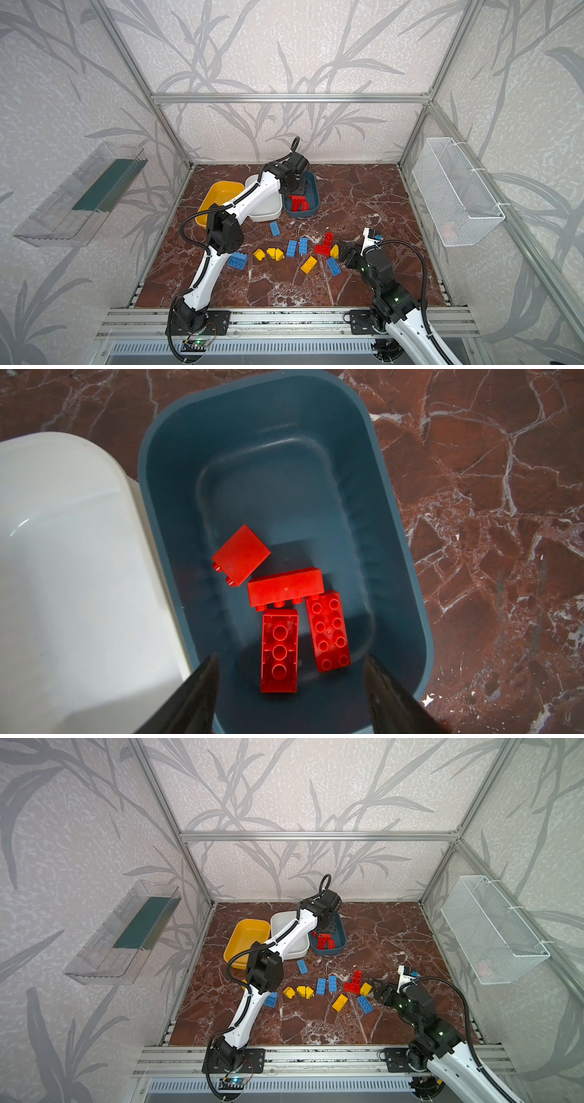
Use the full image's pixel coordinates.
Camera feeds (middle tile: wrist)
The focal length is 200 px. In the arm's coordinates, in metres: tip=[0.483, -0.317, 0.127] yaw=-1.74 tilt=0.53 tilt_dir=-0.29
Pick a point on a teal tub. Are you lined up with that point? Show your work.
Teal tub: pixel (165, 502)
Where the gripper would land: (281, 619)
Error right in the picture ≈ -0.086 m
Error up in the picture ≈ 0.087 m
Picture right, in the arm's axes = (cos(yaw), sin(yaw)) = (cos(-1.74), sin(-1.74)) = (-0.168, -0.986)
Picture up, in the arm's axes = (-sin(yaw), cos(yaw)) = (0.986, -0.168)
Move = error right × picture right + error up × picture up = -0.086 × (-0.168, -0.986) + 0.087 × (0.986, -0.168) = (0.100, 0.070) m
Goal = tip + move = (0.483, -0.317) + (0.100, 0.070) = (0.583, -0.247) m
Length of the move = √(0.100² + 0.070²) = 0.122 m
Lined up (within 0.02 m)? 0.122 ≥ 0.02, so no
